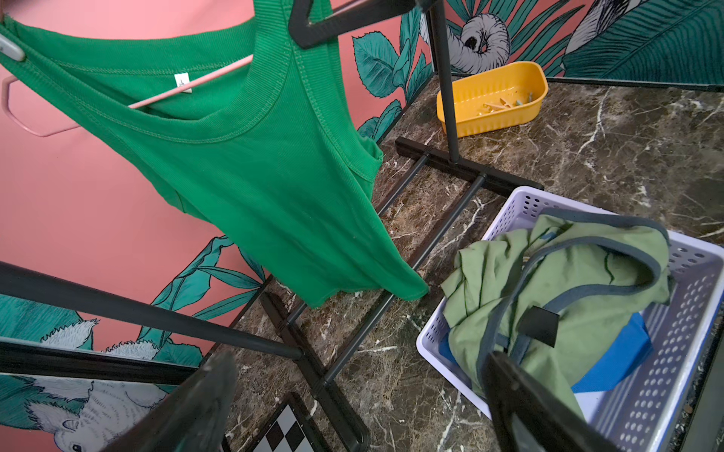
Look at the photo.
From the gripper's perspective, how far above or below its aim is the small white sewn label? I'd say 3.6 in up.
How far ahead of the fingertips, along the approach axis, is the small white sewn label? 8.0 in ahead.
sideways offset the small white sewn label vs gripper Looks like 6.3 in left.
